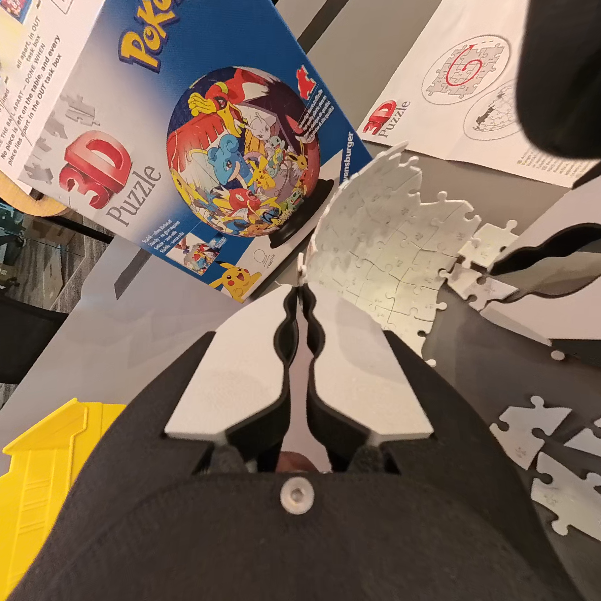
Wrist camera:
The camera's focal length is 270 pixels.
<question>What's the distance from my viewpoint to point (446, 180)?
[A] 221 millimeters
[B] 127 millimeters</question>
<answer>A</answer>
<question>How much is the distance from point (373, 329) to point (446, 180)?
[A] 189 millimeters
[B] 87 millimeters</question>
<answer>A</answer>
<question>Guess how far point (77, 100) is from the lens.
[A] 640 millimeters
[B] 412 millimeters
[C] 265 millimeters
[D] 171 millimeters</question>
<answer>D</answer>
<question>I need to know: is point (373, 329) over 210 millimeters from the camera?
[A] Yes
[B] No</question>
<answer>B</answer>
<question>From this vantage point, how far off is point (31, 245)?
[A] 2656 millimeters
[B] 4380 millimeters
[C] 7223 millimeters
[D] 1611 millimeters</question>
<answer>B</answer>
<question>what depth is point (546, 367) at
[A] 71 millimeters
[B] 157 millimeters
[C] 15 millimeters
[D] 32 millimeters</question>
<answer>B</answer>
<question>So how far away from us is point (457, 377) in this picture?
[A] 179 millimeters
[B] 114 millimeters</question>
<answer>A</answer>
<question>Distance between point (31, 245) and point (457, 377) please
[A] 6178 millimeters
[B] 3264 millimeters</question>
<answer>A</answer>
